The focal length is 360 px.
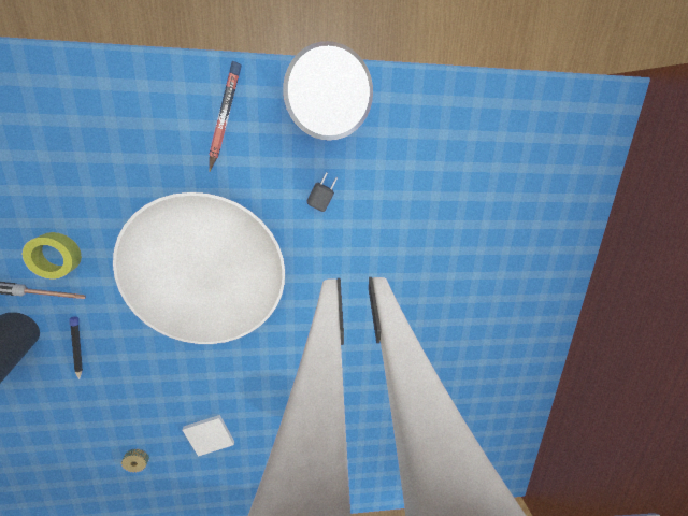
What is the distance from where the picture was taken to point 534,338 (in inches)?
21.64

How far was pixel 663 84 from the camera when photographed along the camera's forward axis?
41.7 centimetres

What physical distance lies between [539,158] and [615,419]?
0.362 m

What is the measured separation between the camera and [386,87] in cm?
40.0

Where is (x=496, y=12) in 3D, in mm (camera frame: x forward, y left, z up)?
(1154, -484, 782)

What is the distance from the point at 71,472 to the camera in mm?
530

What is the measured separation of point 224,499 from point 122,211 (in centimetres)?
48.1

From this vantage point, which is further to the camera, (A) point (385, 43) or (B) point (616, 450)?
(A) point (385, 43)

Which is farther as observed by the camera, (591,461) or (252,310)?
(591,461)

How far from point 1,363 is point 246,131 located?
0.355 m

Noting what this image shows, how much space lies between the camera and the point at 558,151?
1.476 feet

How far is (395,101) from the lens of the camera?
1.331ft

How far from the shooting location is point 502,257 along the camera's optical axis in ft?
1.618

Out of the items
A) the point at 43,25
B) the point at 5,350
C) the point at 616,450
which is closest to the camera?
the point at 5,350

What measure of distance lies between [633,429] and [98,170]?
0.708m

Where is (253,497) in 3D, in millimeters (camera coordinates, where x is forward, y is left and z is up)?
(594, 149, -392)

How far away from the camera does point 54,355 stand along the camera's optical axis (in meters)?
0.462
